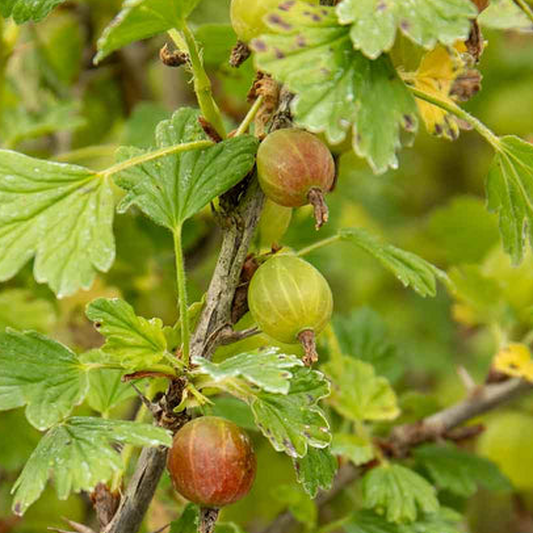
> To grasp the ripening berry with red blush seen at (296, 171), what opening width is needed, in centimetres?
1.4 centimetres
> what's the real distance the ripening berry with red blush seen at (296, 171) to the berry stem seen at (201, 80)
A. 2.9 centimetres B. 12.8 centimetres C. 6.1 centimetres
A. 2.9 centimetres
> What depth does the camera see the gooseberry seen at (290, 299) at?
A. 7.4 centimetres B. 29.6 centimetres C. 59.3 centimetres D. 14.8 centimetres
B. 29.6 centimetres
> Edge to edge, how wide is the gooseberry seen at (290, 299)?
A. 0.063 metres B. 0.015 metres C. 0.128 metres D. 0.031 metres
B. 0.015 metres
